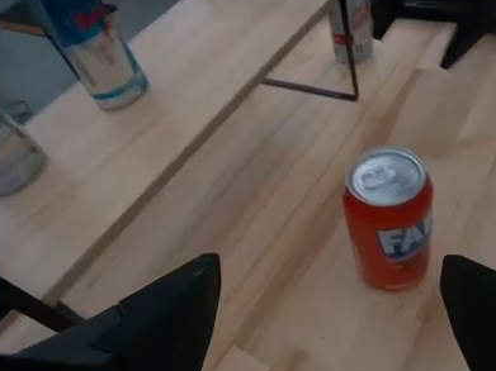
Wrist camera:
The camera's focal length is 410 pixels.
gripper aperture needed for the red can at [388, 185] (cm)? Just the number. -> 5.9
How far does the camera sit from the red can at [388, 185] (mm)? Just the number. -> 279
